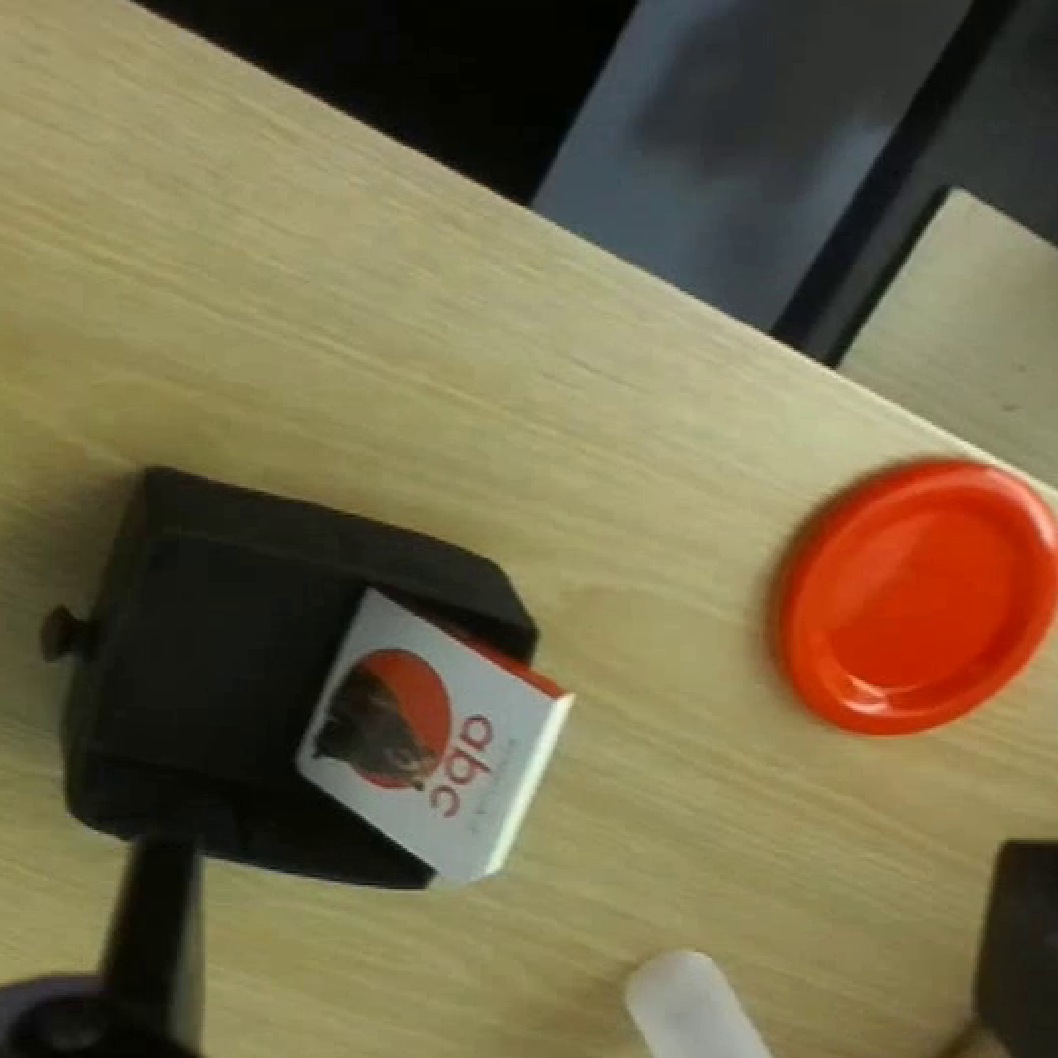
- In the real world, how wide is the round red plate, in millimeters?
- Looks like 135 mm.
